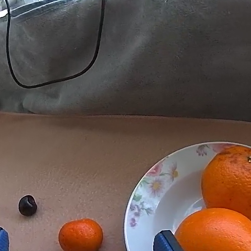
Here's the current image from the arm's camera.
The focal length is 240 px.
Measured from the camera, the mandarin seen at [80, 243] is 0.191 metres away.
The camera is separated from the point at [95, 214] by 0.246 metres.
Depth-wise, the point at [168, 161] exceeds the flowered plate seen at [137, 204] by 0.034 metres.
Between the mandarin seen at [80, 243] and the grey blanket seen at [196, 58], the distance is 0.224 metres.
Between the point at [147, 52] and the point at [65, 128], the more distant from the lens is the point at [65, 128].
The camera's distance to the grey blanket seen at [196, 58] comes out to 0.260 metres.
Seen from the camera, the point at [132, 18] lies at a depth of 0.267 metres.
